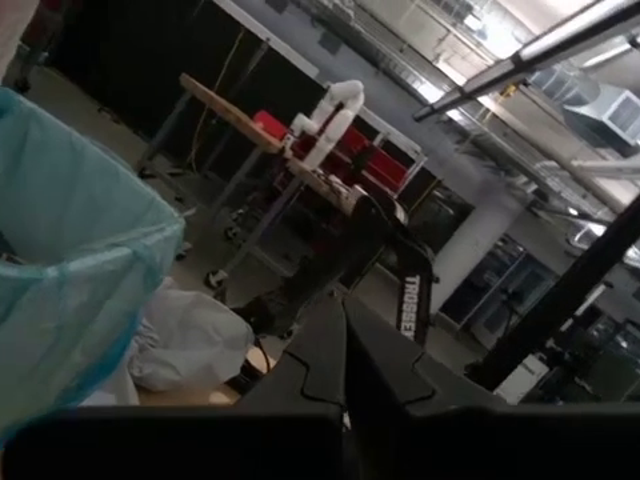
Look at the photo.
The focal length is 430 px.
In terms of depth, which comes first from the camera: point <574, 75> or point <451, 176>?
=> The nearer one is point <574, 75>.
If I'm looking through this camera, how far away is point <40, 215>?
=> That's 0.36 m.
Distance from point <376, 380> to point <574, 75>?
=> approx 4.43 m
camera to point <376, 380> distance pls
=> It's 0.07 m away.
Depth estimate for point <112, 134>, please.
=> Roughly 4.16 m from the viewpoint.
What distance separates point <112, 134> from point <451, 176>?
=> About 3.66 m.
Roughly how far is point <587, 116> from point <40, 215> in the actual scene?
=> roughly 4.33 m
